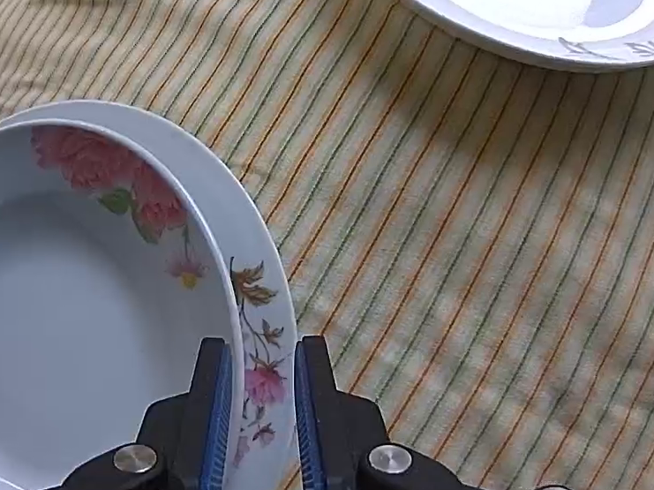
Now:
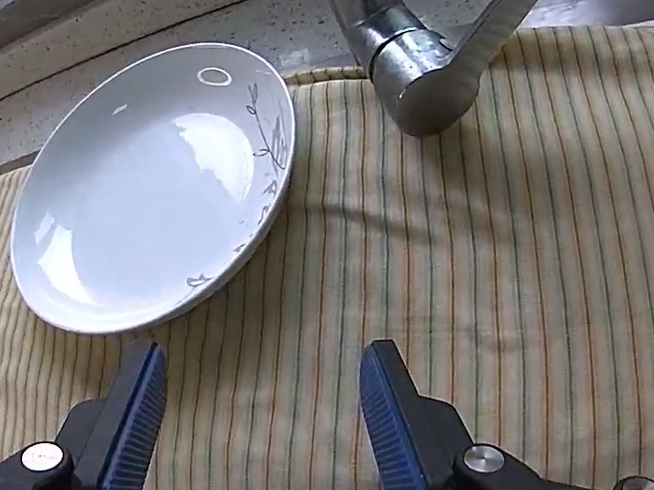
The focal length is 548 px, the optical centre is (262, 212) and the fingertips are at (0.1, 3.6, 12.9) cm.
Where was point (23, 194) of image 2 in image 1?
out of view
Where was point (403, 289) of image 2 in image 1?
out of view
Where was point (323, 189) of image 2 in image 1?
out of view
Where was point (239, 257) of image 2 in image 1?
[638, 61]
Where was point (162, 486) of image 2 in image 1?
[438, 258]
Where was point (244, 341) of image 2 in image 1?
[600, 138]
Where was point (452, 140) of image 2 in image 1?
out of view
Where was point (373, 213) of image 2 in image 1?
out of view
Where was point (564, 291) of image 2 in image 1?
out of view
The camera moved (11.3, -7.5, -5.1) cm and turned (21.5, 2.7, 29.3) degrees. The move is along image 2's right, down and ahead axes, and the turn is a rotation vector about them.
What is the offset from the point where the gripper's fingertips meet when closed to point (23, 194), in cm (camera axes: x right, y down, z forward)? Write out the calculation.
Same point in image 1: out of view, so can't triangulate
Estimated depth ≈ 31.4 cm
Right of the camera ≈ -14.7 cm
Down from the camera ≈ -1.1 cm
From the fingertips = (right, down, depth) − fingertips = (-14.7, -1.1, 31.4) − (0.1, 3.6, 12.9) = (-14.8, -4.7, 18.5) cm
Between the fingers? no
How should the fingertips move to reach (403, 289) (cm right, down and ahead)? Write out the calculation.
Same point in image 1: out of view, so can't triangulate
Estimated depth ≈ 22.0 cm
Right of the camera ≈ 5.9 cm
Down from the camera ≈ 3.2 cm
From the fingertips = (right, down, depth) − fingertips = (5.9, 3.2, 22.0) − (0.1, 3.6, 12.9) = (5.8, -0.4, 9.1) cm
Between the fingers? no
